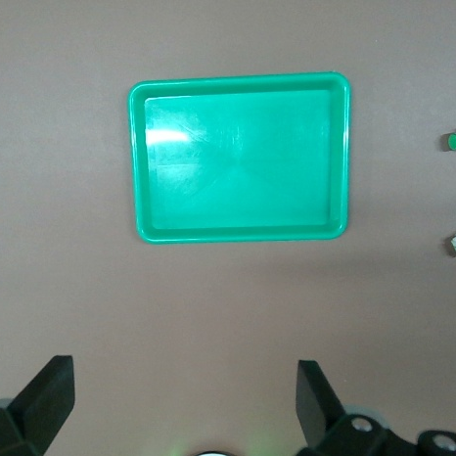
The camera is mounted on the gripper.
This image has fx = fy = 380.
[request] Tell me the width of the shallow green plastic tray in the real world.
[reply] About 335 millimeters.
